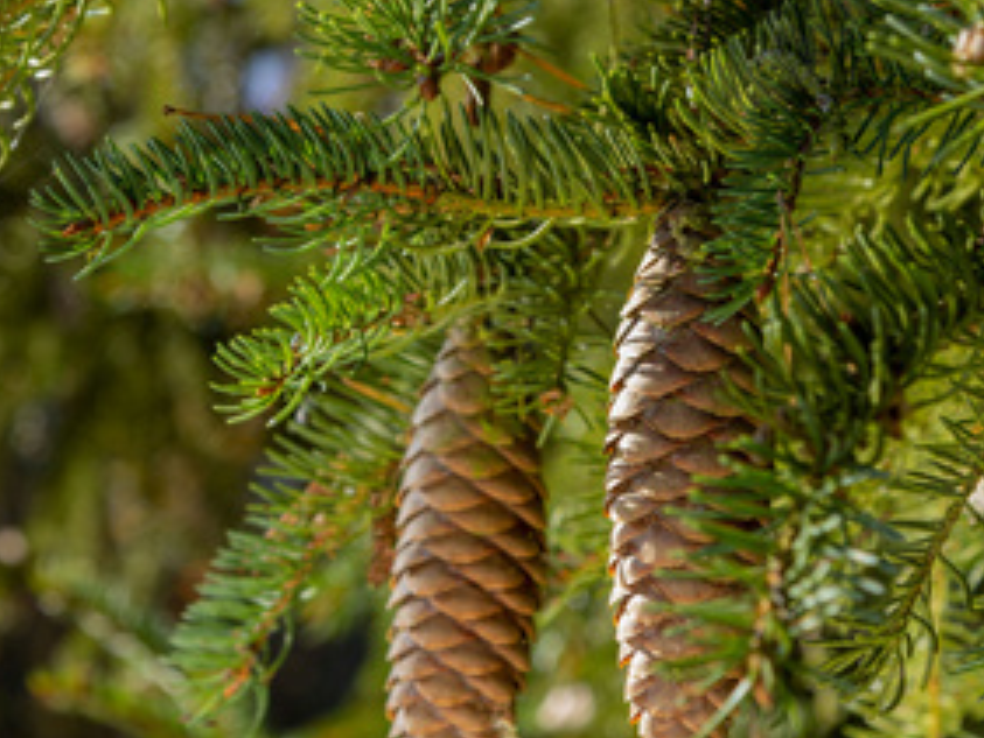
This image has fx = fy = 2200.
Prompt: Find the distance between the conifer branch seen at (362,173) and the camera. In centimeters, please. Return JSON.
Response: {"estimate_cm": 41.4}

